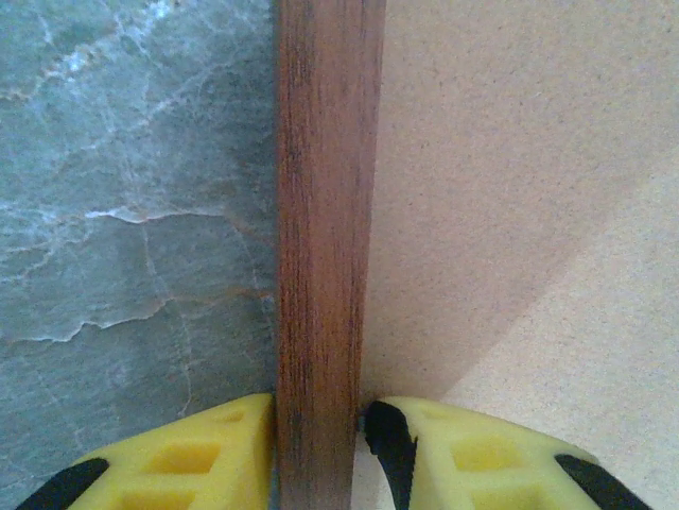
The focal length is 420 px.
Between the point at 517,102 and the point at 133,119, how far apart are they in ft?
0.228

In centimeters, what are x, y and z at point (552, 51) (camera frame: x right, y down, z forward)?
(4.0, -3.8, 7.6)

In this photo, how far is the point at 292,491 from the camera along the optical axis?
89mm

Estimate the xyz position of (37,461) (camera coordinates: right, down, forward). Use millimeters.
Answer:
(-62, 43, 87)

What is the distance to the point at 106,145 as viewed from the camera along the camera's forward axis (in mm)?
71

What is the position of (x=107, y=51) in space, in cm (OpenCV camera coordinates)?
(-3.6, -3.3, 6.6)

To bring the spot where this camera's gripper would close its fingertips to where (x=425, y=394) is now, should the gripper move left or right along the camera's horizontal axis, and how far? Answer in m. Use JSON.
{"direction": "right", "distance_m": 0.020}

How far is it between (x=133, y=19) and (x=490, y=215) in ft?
0.240

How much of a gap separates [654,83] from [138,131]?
9.8 cm

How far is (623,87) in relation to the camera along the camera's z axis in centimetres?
8.1

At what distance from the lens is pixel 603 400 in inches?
4.21

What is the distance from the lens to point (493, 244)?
0.289ft

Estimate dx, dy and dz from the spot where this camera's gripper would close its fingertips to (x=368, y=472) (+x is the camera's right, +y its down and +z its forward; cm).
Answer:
(0.7, 1.8, 0.8)

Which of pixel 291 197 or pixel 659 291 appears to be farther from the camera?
pixel 659 291

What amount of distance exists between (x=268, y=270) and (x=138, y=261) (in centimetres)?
2.4

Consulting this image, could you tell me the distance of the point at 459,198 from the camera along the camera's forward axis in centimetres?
8.3

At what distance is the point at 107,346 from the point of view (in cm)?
8.2

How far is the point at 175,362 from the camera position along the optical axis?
0.086 meters

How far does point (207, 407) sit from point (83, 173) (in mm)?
53

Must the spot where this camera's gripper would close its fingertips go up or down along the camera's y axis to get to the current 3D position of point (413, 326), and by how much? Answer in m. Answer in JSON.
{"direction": "up", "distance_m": 0.019}

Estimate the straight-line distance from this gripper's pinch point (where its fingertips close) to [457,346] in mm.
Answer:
30

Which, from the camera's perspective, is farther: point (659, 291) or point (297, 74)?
point (659, 291)

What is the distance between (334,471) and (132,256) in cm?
6.1

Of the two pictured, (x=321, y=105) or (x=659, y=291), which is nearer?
(x=321, y=105)

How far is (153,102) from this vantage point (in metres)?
0.070
